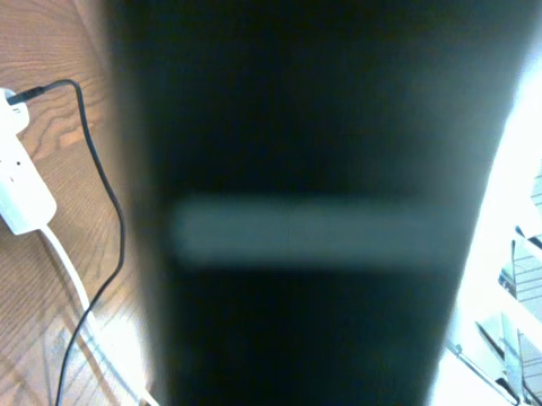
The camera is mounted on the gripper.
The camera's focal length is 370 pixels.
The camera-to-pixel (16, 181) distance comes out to 39.3 cm.
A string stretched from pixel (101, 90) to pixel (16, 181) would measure 37.5 cm.
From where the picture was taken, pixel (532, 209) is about 306.2 cm away.
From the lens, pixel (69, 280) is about 46.6 cm away.
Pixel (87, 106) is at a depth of 64.2 cm.
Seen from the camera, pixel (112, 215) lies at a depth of 61.5 cm.
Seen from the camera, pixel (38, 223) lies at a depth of 40.7 cm.
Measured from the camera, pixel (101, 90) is 70.8 cm away.
